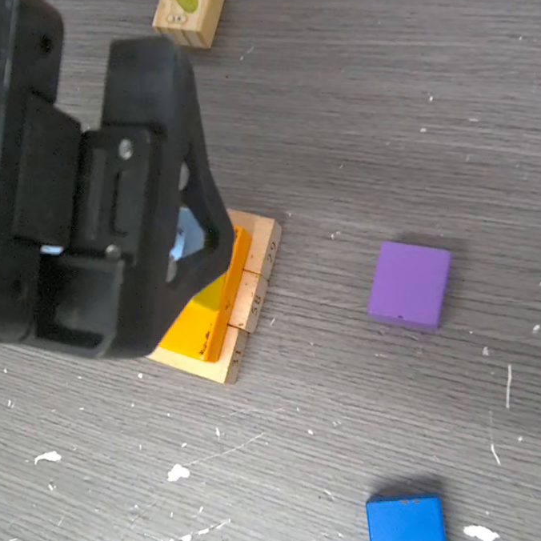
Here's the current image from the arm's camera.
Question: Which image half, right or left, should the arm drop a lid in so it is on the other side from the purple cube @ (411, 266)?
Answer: left

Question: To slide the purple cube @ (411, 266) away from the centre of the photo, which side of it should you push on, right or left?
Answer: left

